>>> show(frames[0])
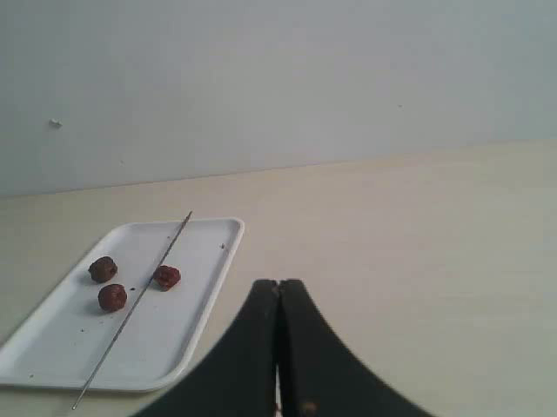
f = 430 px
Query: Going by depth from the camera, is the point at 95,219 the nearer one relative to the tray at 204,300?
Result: no
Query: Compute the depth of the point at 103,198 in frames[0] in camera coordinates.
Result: 720 mm
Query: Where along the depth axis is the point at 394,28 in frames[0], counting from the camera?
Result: 575 mm
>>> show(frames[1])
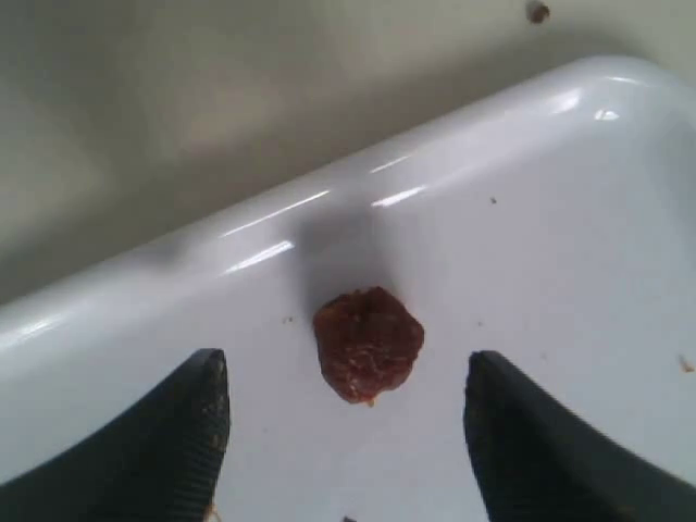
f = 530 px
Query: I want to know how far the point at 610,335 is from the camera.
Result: 158 mm
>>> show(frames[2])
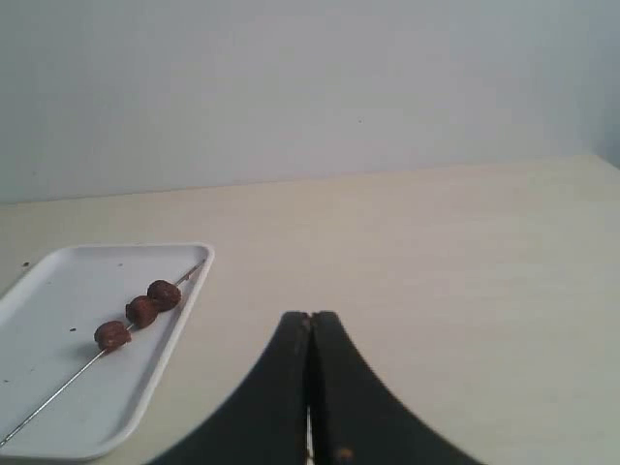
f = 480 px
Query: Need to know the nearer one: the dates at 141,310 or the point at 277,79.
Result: the dates at 141,310
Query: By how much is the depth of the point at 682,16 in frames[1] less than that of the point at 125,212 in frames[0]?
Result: 491 mm
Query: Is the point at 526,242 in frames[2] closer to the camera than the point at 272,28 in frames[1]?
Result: no
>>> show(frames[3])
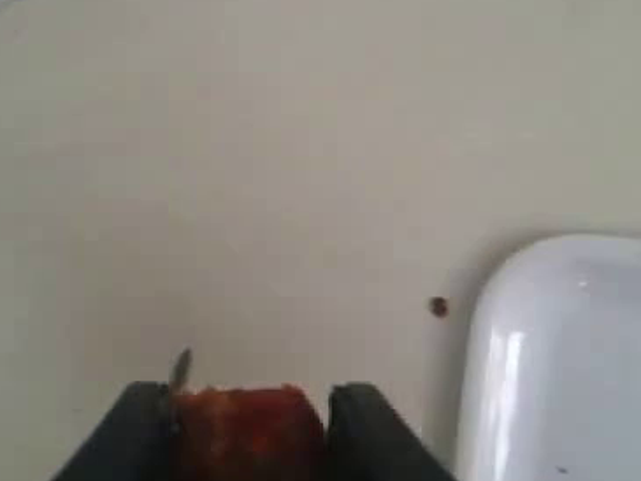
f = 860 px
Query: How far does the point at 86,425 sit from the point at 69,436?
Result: 18 mm
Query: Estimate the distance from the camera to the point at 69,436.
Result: 431 mm
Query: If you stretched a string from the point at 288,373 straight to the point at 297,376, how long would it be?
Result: 5 mm
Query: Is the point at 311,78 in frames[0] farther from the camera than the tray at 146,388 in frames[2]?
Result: yes
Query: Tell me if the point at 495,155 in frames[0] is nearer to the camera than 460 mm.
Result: no
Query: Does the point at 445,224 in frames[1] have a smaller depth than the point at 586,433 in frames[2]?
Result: yes
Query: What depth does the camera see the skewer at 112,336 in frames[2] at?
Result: 393 mm
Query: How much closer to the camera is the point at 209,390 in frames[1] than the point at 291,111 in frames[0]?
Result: 549 mm
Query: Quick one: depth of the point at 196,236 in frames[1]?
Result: 154 mm
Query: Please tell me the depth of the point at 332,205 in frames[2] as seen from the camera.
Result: 610 mm
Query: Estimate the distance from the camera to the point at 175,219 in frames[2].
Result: 614 mm
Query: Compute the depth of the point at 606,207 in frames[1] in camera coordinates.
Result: 160 mm
